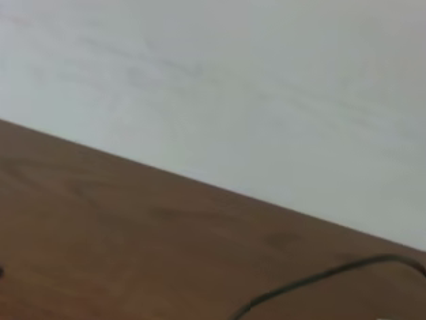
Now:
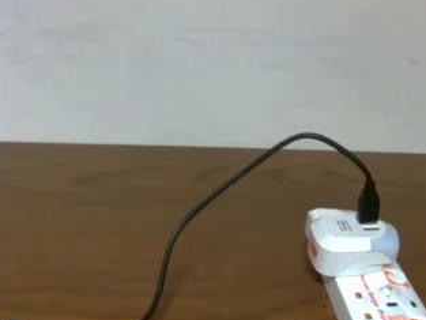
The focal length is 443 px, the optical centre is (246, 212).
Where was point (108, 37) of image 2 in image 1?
[225, 82]
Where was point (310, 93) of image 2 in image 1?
[409, 186]
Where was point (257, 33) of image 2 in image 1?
[373, 115]
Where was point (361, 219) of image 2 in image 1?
out of view
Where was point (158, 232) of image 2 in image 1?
[218, 294]
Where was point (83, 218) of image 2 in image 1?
[151, 256]
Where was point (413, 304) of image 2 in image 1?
out of view
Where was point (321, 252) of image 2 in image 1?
out of view
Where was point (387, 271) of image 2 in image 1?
out of view
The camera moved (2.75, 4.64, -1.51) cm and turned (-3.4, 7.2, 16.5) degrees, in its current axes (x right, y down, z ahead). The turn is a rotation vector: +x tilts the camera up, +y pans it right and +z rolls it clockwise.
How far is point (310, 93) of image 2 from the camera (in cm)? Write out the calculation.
Same point in image 1: (409, 186)
Lens distortion: small
With the camera's turn undone = (409, 186) rotated by (3.4, -7.2, -16.5) degrees = (333, 125)
Disparity in y = 125 - 93 = 32 px
Pixels from centre = 125 - 212 = -87 px
Depth = (focal length * move down - pixels from centre * move ahead) / disparity = (443 * 4.64 - (-87) * (-1.51)) / 32 = (2055.52 - 131.37) / 32 = 1924.15 / 32 = 60.1 cm
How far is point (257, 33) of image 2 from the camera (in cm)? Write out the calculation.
Same point in image 1: (373, 115)
Lens distortion: small
With the camera's turn undone = (373, 115) rotated by (3.4, -7.2, -16.5) degrees = (281, 66)
Disparity in y = 66 - 33 = 33 px
Pixels from centre = 66 - 212 = -146 px
Depth = (focal length * move down - pixels from centre * move ahead) / disparity = (443 * 4.64 - (-146) * (-1.51)) / 33 = (2055.52 - 220.46) / 33 = 1835.06 / 33 = 55.6 cm
